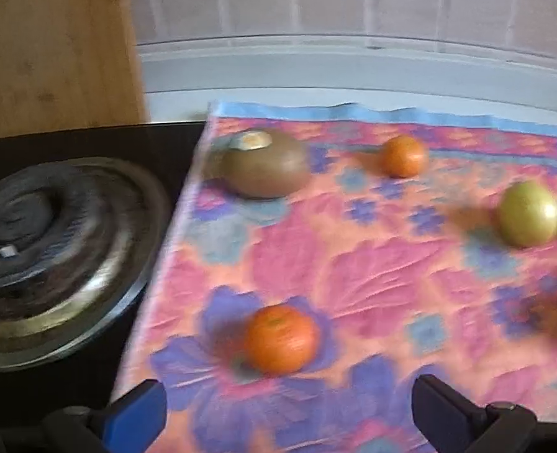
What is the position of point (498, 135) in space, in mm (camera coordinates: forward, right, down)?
(411, 213, -93)

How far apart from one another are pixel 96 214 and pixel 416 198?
0.811 ft

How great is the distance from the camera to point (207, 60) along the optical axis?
0.485 metres

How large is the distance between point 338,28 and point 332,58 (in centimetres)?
3.3

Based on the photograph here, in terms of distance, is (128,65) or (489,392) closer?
(489,392)

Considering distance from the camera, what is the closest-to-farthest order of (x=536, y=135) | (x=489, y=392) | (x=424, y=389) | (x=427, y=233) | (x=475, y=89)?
(x=424, y=389) → (x=489, y=392) → (x=427, y=233) → (x=536, y=135) → (x=475, y=89)

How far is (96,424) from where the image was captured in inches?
3.74

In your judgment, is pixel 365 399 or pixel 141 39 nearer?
pixel 365 399

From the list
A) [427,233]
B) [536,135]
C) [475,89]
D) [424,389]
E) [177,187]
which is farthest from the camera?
[475,89]

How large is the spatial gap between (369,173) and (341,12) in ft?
0.619

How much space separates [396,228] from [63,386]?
25.7 cm

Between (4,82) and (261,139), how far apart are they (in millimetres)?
331

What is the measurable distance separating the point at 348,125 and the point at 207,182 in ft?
0.485

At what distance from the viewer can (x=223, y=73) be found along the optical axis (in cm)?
49.2

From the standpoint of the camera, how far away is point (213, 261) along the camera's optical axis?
318 mm

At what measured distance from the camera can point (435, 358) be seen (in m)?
0.259

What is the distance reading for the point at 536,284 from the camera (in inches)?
11.39

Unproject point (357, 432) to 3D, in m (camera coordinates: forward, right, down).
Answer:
(0.231, 0.043, 0.111)

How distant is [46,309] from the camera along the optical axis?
0.292 m

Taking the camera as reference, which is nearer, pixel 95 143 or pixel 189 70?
pixel 95 143

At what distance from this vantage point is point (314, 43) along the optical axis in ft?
1.535

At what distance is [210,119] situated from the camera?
0.432 metres

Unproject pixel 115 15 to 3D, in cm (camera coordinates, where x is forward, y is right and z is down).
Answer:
(39.1, -15.4, -20.4)
